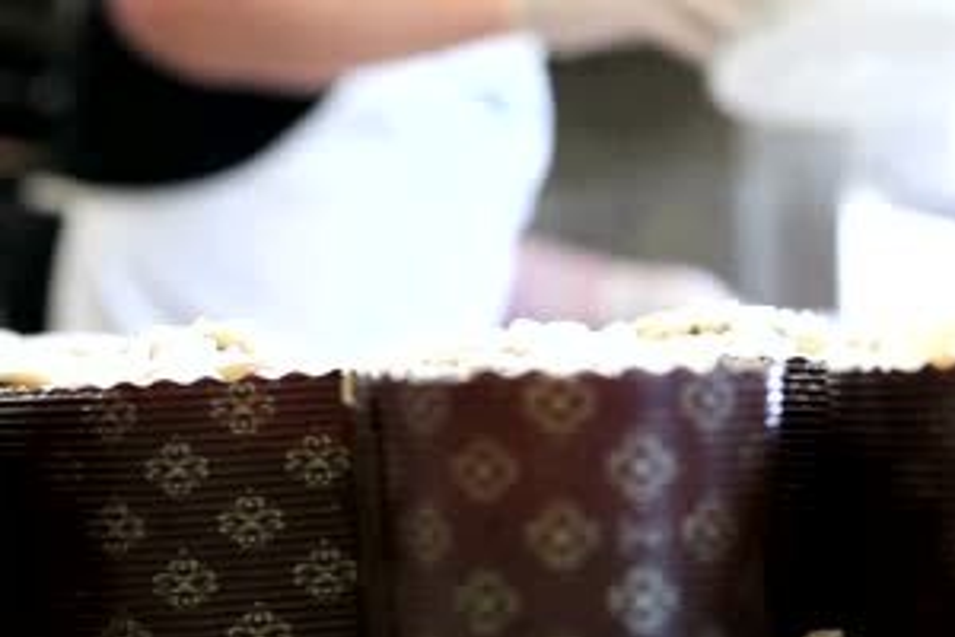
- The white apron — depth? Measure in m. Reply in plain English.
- It's roughly 2.08 m from the lens.
